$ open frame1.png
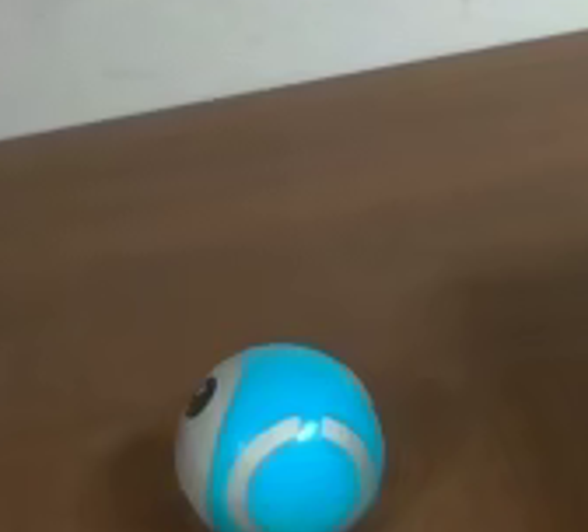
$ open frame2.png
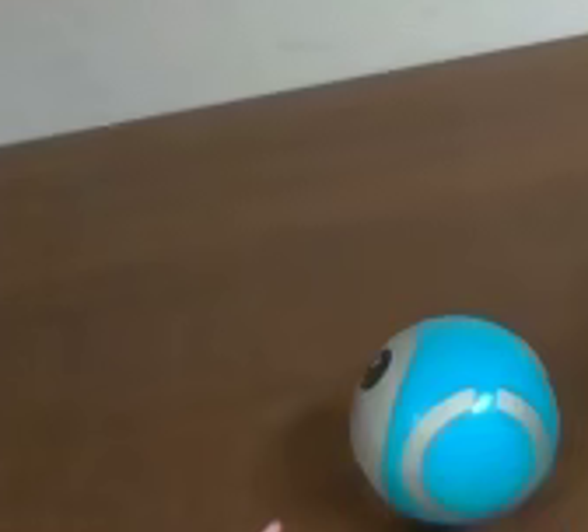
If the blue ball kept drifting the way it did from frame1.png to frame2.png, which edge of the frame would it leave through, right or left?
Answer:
right
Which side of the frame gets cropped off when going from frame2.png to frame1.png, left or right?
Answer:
left
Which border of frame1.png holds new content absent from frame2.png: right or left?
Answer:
right
